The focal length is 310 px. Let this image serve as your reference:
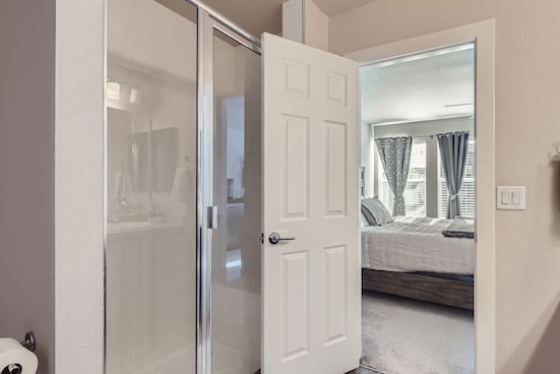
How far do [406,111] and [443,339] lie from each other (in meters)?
4.04

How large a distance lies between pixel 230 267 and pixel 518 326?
1.60 m

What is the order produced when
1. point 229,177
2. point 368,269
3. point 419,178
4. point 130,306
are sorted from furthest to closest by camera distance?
point 419,178 → point 368,269 → point 229,177 → point 130,306

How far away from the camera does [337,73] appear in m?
1.96

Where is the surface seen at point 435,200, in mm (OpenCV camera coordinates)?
(3055, 269, 5924)

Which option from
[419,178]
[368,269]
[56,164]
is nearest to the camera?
[56,164]

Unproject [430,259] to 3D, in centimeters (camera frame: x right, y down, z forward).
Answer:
(153, 74, 306)

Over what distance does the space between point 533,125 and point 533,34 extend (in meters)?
0.47

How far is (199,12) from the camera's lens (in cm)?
156

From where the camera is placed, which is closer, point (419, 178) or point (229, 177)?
point (229, 177)

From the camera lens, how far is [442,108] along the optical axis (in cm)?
510

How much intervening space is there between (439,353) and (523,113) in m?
1.73

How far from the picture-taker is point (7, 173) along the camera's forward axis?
3.20ft

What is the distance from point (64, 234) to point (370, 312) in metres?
2.84

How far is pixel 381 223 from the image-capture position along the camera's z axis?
4.36m

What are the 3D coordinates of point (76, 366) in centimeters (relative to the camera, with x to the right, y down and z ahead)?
(-51, 45, 80)

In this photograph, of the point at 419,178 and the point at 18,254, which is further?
the point at 419,178

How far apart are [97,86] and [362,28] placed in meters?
1.76

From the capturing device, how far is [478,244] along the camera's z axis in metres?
1.65

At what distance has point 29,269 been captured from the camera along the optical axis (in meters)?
0.87

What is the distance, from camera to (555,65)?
149cm

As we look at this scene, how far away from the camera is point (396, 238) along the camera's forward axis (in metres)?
3.31

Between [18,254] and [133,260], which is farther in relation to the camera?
[133,260]
